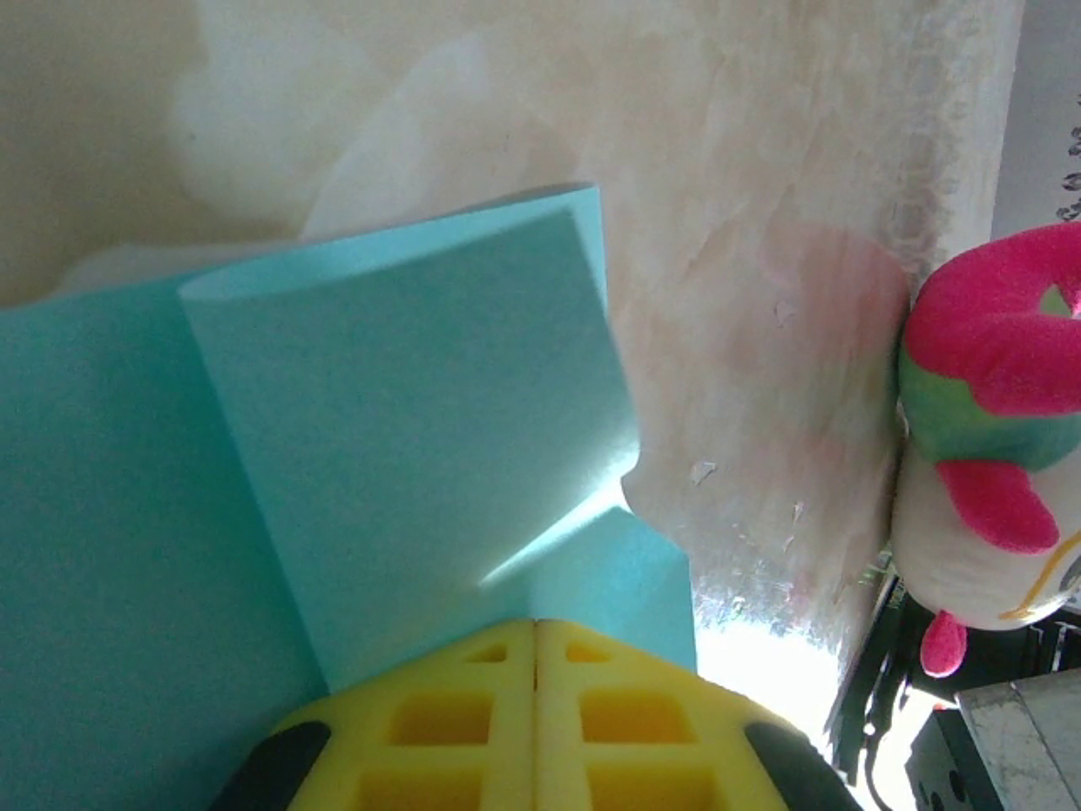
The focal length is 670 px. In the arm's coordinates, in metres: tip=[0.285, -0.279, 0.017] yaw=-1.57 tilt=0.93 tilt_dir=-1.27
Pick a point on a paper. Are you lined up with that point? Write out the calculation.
Paper: at (301, 465)
Going straight down, the gripper lands at: (504, 640)
Gap right in the picture ≈ -0.032 m
Gap up in the picture ≈ 0.035 m
Picture right, in the arm's axes = (cos(yaw), sin(yaw)) = (cos(-1.57), sin(-1.57)) = (0.001, -1.000)
Picture up, in the arm's axes = (-sin(yaw), cos(yaw)) = (1.000, 0.001)
Move = gap right × picture right + gap up × picture up = -0.032 × (0.001, -1.000) + 0.035 × (1.000, 0.001) = (0.035, 0.032) m
Target = tip + move = (0.285, -0.279) + (0.035, 0.032) = (0.320, -0.247) m
Length of the move = √(0.035² + 0.032²) = 0.047 m
Lined up (within 0.02 m)? 0.047 ≥ 0.02, so no
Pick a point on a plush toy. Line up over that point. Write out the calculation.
Plush toy: at (988, 364)
Going straight down, the gripper lands at: (504, 640)
Gap right in the picture ≈ 0.225 m
Gap up in the picture ≈ 0.020 m
Picture right, in the arm's axes = (cos(yaw), sin(yaw)) = (cos(-1.57), sin(-1.57)) = (0.001, -1.000)
Picture up, in the arm's axes = (-sin(yaw), cos(yaw)) = (1.000, 0.001)
Move = gap right × picture right + gap up × picture up = 0.225 × (0.001, -1.000) + 0.020 × (1.000, 0.001) = (0.020, -0.225) m
Target = tip + move = (0.285, -0.279) + (0.020, -0.225) = (0.305, -0.504) m
Length of the move = √(0.020² + (-0.225)²) = 0.226 m
Lined up to begin with (within 0.02 m)? 0.226 ≥ 0.02, so no
